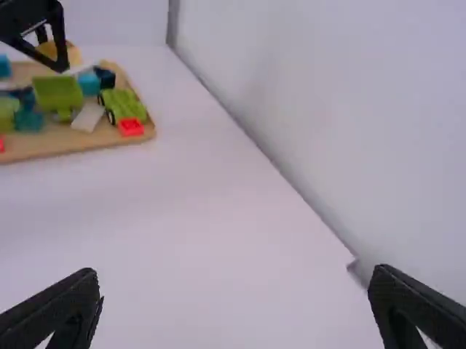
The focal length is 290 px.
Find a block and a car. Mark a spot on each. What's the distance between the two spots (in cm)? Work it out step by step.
Block: pixel (129, 127), depth ~ 46.8 cm
Car: pixel (121, 105), depth ~ 50.1 cm
Offset across the image ~ 5.3 cm
Depth offset = 50.1 - 46.8 = 3.3 cm
Total distance = sqrt(offset across the image**2 + depth offset**2) = sqrt(5.3**2 + 3.3**2) = 6.2 cm
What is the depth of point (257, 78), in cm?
55.6
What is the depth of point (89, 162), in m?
0.426
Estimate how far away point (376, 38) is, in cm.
35.8
